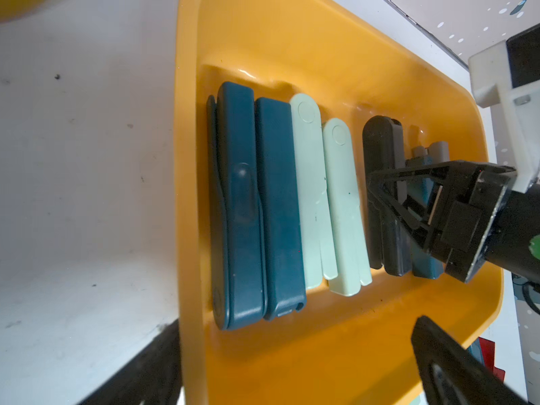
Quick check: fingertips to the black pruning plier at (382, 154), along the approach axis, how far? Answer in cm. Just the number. 15.4
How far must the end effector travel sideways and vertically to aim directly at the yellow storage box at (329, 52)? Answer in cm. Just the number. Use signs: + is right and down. 2.2, -10.3
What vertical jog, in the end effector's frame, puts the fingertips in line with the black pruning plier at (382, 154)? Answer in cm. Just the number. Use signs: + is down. -2.3
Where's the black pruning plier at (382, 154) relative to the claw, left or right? right
